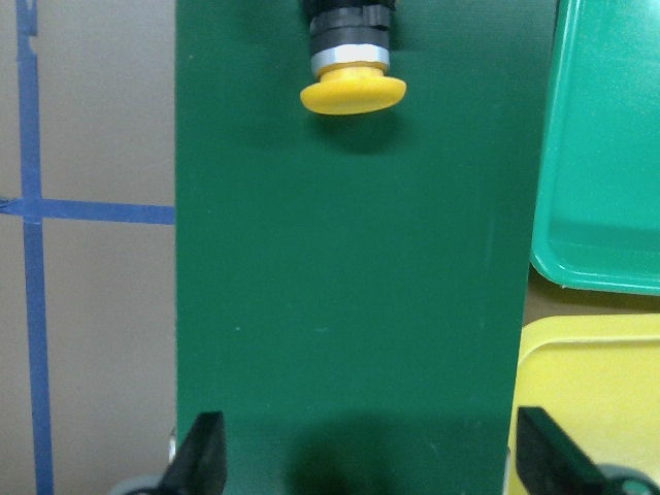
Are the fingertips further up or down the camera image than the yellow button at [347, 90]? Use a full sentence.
The fingertips are further down in the camera image.
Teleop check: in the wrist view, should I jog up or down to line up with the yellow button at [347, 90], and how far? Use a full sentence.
In the wrist view, the vertical jog that puts the tool tip in line with the yellow button at [347, 90] is 4.3 in up.
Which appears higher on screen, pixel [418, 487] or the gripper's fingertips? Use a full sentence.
In the shot, the gripper's fingertips appear higher than pixel [418, 487].
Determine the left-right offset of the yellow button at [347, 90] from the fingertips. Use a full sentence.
For the fingers to line up with the yellow button at [347, 90], the hand should shift 0.3 in left.
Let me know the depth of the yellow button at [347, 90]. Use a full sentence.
The distance between the lens and the yellow button at [347, 90] is 6.4 in.
